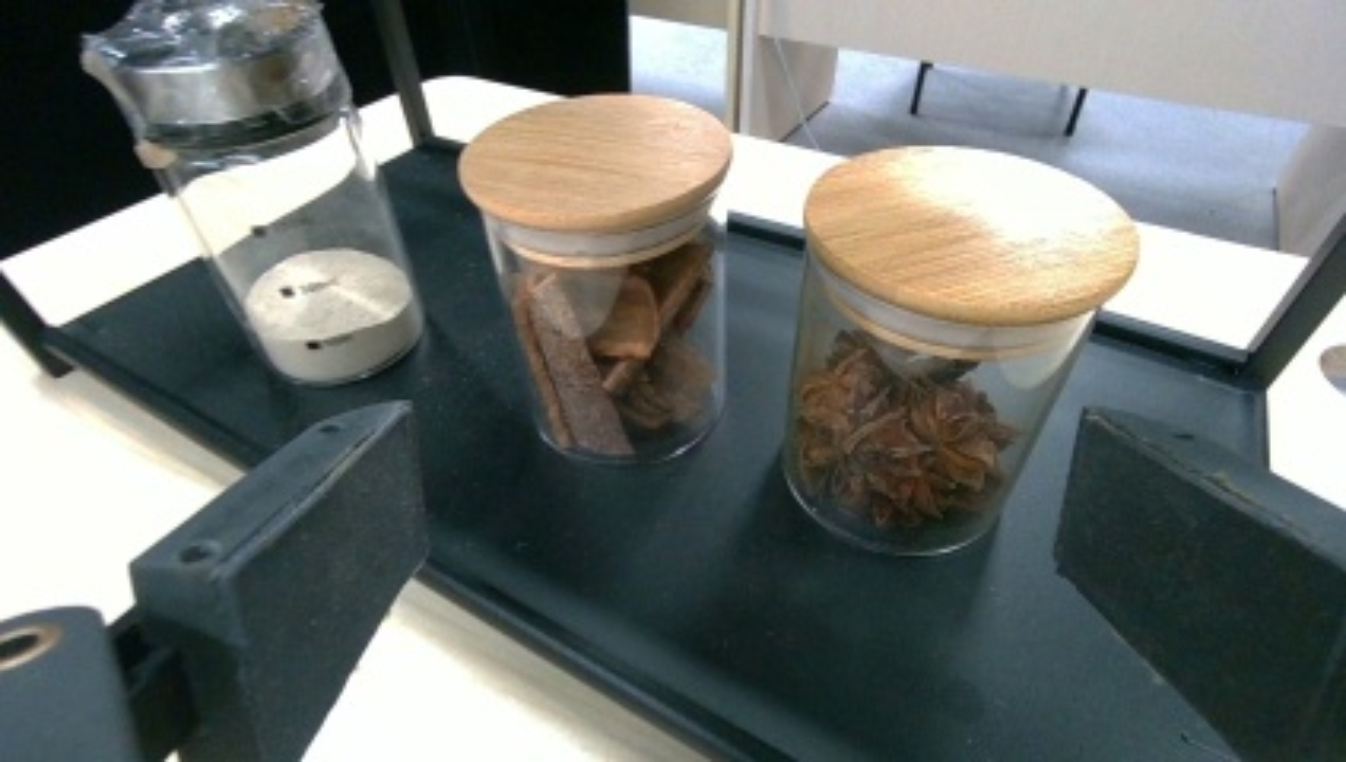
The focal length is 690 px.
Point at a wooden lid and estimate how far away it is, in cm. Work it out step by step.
Position in the image: (972, 236)
Endpoints: (809, 209), (1134, 263)
Size in the image = √((1134 − 809)² + (263 − 209)²) = 329 px
Physical size ≈ 6.4 cm
Depth = focal length × physical size / size in the image = 690 × 6.4 / 329 = 13.4 cm
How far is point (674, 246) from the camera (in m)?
0.17
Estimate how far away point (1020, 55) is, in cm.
131.8
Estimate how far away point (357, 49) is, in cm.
115.1
